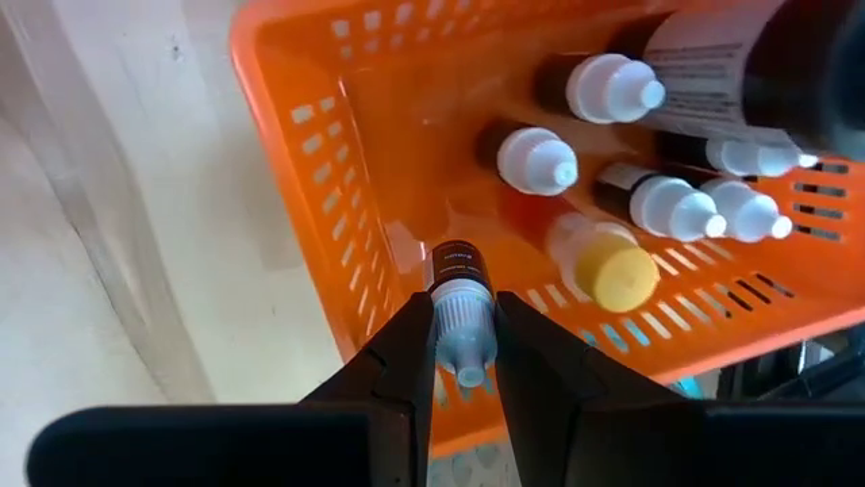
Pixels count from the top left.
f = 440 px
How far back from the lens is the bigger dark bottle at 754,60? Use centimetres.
8.7 centimetres.
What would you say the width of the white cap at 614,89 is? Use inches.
0.6 inches.
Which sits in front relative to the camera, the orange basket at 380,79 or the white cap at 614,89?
The white cap.
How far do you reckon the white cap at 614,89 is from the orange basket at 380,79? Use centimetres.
6.8 centimetres.
